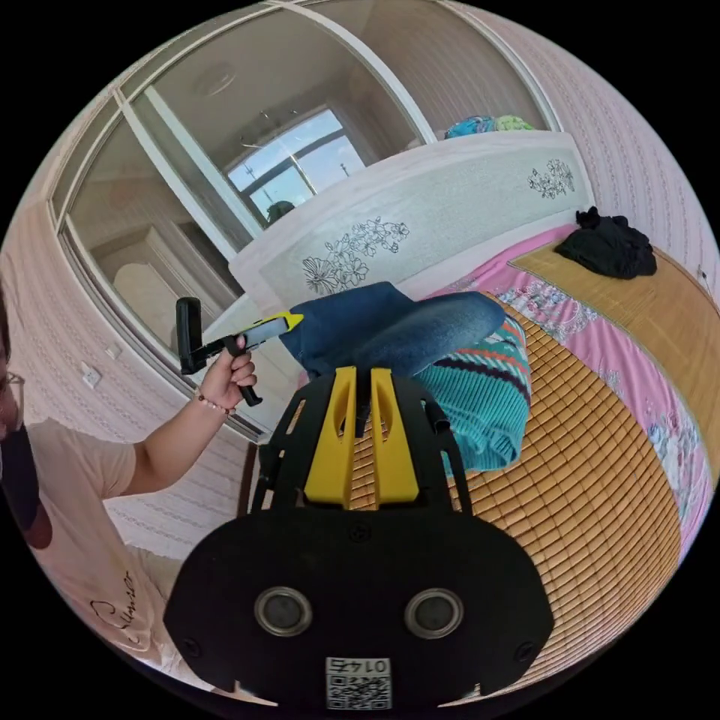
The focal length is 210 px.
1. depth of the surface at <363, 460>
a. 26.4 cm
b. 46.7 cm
b
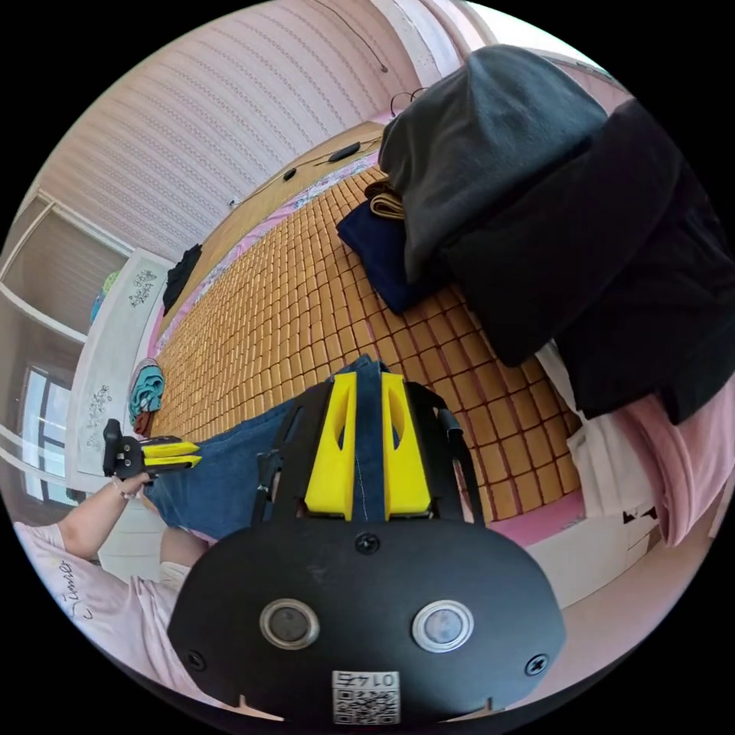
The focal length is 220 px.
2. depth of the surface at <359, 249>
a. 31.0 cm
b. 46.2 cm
a
